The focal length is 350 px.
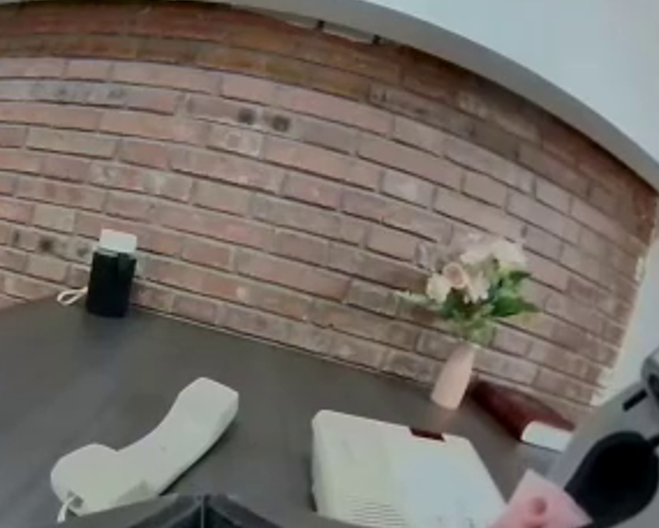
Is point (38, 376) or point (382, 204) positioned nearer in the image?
point (38, 376)

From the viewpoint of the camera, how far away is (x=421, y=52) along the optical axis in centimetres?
76.8

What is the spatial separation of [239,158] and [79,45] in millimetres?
472

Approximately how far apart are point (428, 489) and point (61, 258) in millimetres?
784

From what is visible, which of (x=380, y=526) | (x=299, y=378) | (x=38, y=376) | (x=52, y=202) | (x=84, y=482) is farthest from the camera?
(x=52, y=202)

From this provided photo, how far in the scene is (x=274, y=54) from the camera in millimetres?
701

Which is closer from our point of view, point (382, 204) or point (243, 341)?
point (243, 341)

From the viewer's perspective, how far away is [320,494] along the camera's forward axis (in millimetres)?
224

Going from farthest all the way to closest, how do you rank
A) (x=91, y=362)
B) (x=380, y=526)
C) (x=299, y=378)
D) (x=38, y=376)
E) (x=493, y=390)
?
(x=493, y=390) > (x=299, y=378) > (x=91, y=362) > (x=38, y=376) > (x=380, y=526)

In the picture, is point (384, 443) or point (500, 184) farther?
point (500, 184)

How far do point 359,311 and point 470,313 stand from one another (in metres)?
0.224

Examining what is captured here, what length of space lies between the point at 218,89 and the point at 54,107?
1.246ft

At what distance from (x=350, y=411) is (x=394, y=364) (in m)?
0.306

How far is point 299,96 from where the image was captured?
0.716 m

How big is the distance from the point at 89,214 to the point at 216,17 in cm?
51.6

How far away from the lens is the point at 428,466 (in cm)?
26.4

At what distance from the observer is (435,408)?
644mm

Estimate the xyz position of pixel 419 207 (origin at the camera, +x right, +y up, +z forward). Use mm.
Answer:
(191, 119, 778)

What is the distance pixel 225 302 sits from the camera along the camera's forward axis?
27.47 inches

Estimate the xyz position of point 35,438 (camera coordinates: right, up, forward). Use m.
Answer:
(-0.219, -0.135, 0.181)

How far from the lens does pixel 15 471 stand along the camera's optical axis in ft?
0.465

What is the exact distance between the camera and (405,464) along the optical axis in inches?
10.14

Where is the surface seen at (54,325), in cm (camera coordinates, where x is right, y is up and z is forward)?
(-40.6, -8.4, 40.5)
